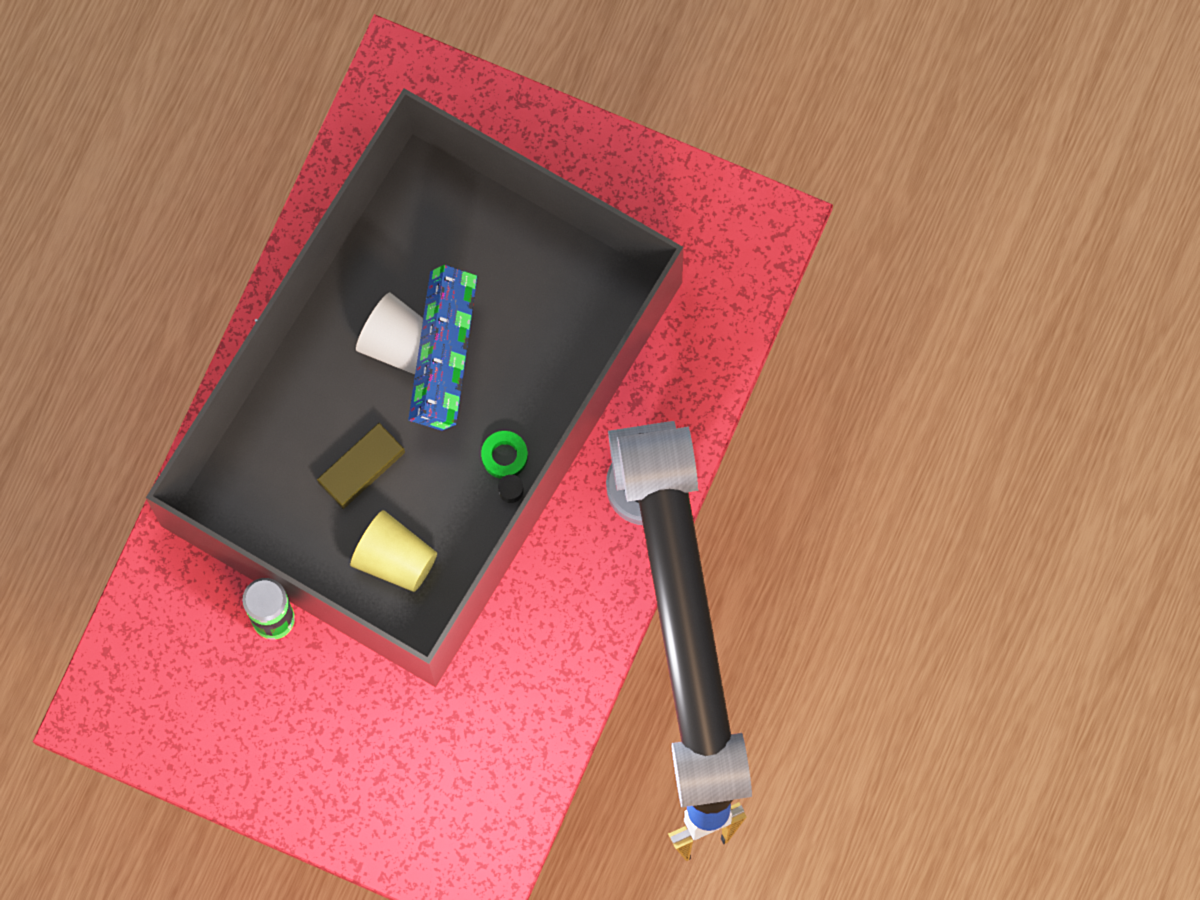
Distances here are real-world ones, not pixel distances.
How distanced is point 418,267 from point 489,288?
0.09 meters

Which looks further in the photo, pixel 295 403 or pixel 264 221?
pixel 264 221

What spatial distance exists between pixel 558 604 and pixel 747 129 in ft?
3.44

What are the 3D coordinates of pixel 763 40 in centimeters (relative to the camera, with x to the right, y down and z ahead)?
(23.4, -58.5, 610.1)

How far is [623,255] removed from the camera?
5.39 meters

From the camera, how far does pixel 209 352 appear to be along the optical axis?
600.7 cm

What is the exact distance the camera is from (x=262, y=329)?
5.22 meters

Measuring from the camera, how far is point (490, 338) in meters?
5.36

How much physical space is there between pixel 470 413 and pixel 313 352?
0.21 meters

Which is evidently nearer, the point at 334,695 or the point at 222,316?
the point at 334,695

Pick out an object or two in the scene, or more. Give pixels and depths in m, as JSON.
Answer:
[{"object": "block", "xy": [361, 465], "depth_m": 5.303}, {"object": "box", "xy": [443, 348], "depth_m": 5.249}]

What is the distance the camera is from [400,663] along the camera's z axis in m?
5.24

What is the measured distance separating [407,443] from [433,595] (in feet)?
0.64

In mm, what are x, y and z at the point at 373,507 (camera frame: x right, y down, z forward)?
(-282, 72, 5317)

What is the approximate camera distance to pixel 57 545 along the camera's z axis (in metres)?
5.95

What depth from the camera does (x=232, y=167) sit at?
6067 millimetres

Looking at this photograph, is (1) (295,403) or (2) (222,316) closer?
(1) (295,403)

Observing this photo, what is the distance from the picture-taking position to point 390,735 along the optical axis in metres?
5.26
